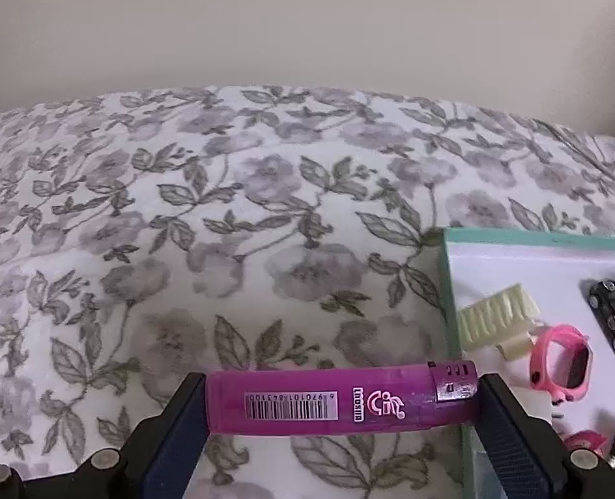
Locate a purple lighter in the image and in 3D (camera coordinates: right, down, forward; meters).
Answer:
[339, 403], at (0.008, 0.042, 0.104)

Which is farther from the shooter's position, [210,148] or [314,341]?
[210,148]

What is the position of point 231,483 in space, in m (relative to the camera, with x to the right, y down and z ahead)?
(-0.049, 0.142, 0.212)

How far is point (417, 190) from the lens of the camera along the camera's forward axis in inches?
14.56

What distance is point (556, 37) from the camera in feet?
1.288

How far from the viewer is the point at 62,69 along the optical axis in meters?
0.566

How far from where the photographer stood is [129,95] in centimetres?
56.2

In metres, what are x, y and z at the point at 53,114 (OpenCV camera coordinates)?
(-0.443, -0.237, 0.564)

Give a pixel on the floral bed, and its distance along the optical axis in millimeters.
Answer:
(147,230), 357 millimeters

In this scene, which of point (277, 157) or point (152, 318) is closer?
point (152, 318)

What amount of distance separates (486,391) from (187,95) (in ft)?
1.822

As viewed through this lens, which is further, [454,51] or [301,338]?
[454,51]

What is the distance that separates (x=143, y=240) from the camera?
350mm

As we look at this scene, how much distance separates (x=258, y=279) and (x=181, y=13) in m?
0.423

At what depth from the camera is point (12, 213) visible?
401mm

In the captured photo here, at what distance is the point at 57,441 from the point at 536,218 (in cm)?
45.5

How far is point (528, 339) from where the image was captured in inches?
9.89

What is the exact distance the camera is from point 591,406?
0.709 feet

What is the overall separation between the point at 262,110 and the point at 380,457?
415mm
